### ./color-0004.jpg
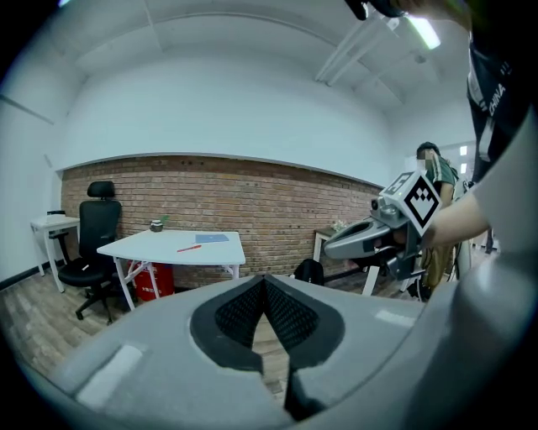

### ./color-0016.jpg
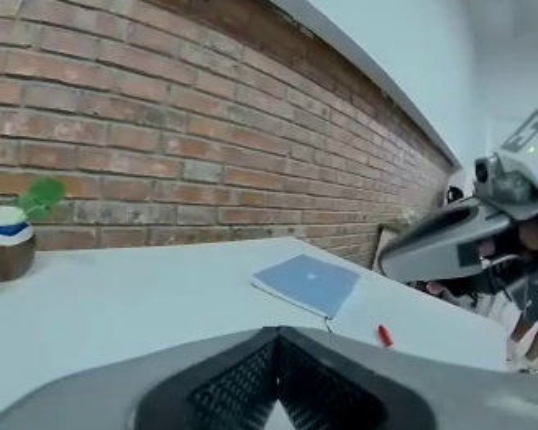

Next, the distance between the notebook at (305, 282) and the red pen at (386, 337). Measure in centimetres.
About 17.5 cm apart.
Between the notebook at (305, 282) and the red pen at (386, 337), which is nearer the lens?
That would be the red pen.
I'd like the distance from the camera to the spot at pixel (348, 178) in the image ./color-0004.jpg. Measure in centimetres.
About 156.0 cm.
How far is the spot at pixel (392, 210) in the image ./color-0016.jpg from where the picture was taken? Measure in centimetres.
Estimated at 154.5 cm.
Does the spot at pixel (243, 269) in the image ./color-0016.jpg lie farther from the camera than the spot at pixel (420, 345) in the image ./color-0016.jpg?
Yes
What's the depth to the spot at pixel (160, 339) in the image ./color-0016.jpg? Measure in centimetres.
Its depth is about 25.3 cm.
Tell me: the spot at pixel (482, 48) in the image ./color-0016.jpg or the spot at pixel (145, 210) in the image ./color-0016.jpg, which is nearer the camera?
The spot at pixel (145, 210) in the image ./color-0016.jpg is in front.
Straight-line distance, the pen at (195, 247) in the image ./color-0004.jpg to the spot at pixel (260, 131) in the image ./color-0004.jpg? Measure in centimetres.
Looks like 112.8 cm.
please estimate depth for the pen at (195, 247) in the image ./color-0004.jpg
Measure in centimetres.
About 64.4 cm from the camera.
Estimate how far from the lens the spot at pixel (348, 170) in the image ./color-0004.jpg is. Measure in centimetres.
Somewhere near 138.5 cm.
